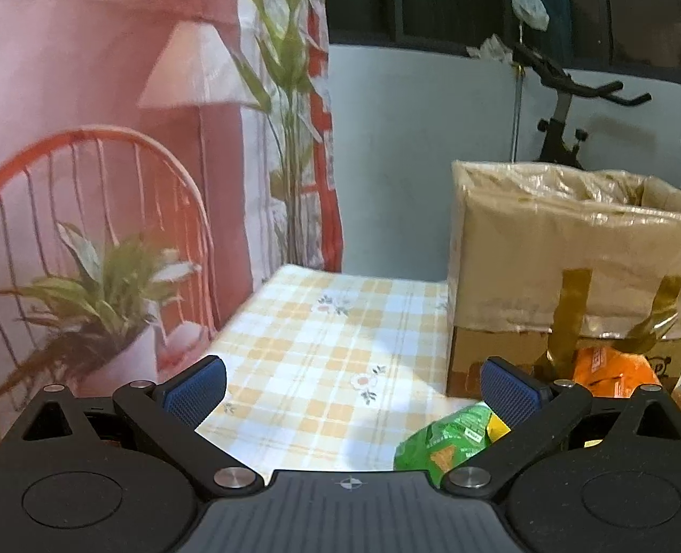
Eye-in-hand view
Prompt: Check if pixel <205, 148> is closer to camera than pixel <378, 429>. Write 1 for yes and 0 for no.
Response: 0

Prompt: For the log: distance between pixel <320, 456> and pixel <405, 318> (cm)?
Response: about 26.7 cm

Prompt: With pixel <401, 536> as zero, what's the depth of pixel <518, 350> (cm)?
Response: about 31.1 cm

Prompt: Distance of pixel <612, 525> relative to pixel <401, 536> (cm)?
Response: about 3.3 cm

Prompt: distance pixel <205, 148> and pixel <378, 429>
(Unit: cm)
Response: about 42.0 cm

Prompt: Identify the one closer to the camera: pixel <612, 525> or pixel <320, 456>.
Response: pixel <612, 525>

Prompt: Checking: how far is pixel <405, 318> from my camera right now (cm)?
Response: about 56.0 cm

